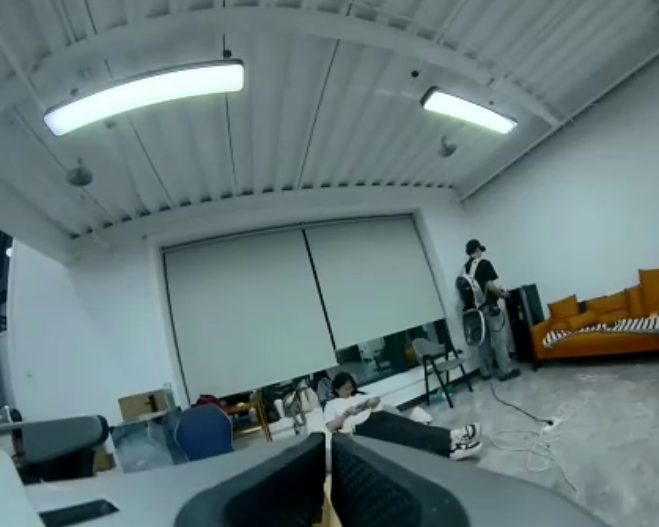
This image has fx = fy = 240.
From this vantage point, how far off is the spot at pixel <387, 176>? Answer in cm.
313.1

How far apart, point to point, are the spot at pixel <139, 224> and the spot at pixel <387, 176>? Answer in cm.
306.9

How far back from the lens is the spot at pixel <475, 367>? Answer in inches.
110.4

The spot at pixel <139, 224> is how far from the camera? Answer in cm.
232.7

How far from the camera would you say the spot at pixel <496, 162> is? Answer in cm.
299.1

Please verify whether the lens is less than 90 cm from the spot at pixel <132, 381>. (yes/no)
No.

